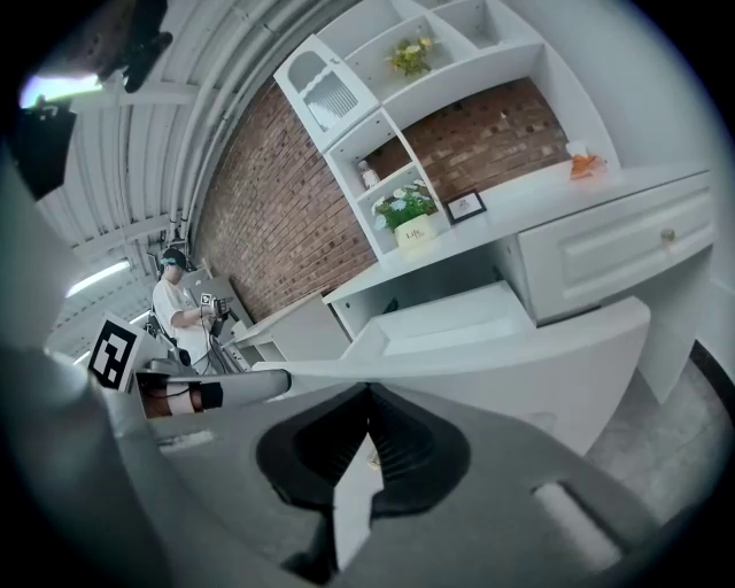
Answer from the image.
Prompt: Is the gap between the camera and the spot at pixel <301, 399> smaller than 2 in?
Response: No

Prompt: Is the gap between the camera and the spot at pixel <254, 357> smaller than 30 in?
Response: No

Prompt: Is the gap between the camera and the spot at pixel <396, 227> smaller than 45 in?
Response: Yes

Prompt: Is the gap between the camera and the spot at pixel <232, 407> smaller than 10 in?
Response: Yes

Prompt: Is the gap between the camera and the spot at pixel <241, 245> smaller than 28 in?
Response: No

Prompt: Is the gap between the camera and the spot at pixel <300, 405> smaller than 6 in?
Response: Yes

